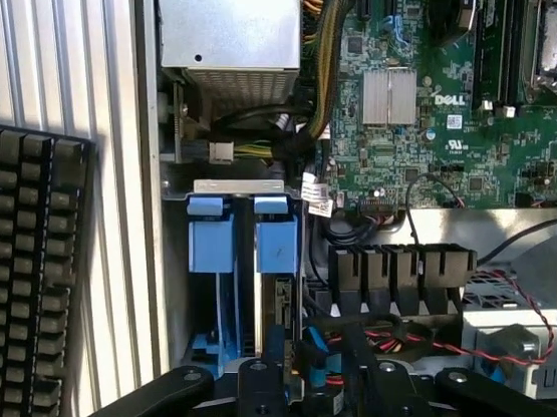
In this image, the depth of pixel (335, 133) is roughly 13.1 inches.
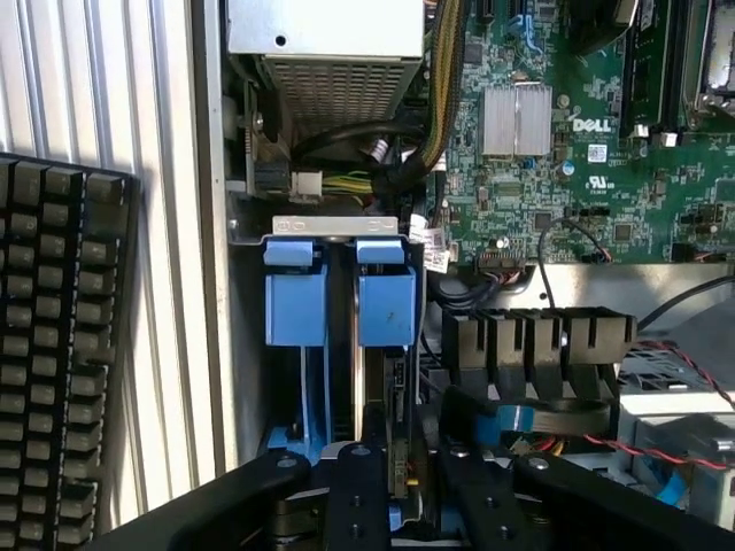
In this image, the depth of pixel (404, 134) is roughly 8.6 inches.
